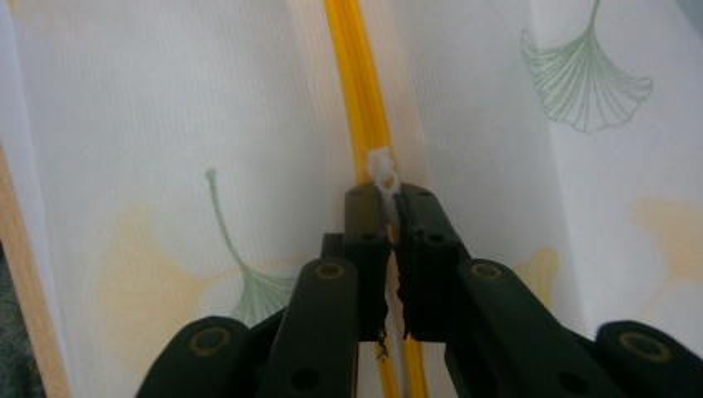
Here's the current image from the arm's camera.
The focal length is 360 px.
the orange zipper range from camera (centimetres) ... 12.1
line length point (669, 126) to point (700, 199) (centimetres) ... 3.3
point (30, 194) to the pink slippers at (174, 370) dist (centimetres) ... pink slippers not found
